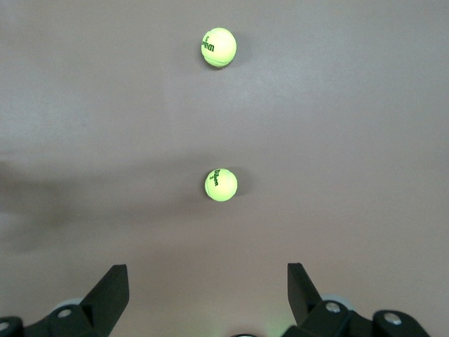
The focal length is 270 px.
Q1. Measure the width of the tennis ball seen at (219,45) from the image.
a: 0.104 metres b: 0.065 metres
A1. b

Q2. Estimate how far from the lens the tennis ball seen at (219,45) is.
a: 2.151 metres b: 0.500 metres c: 1.037 metres
A2. b

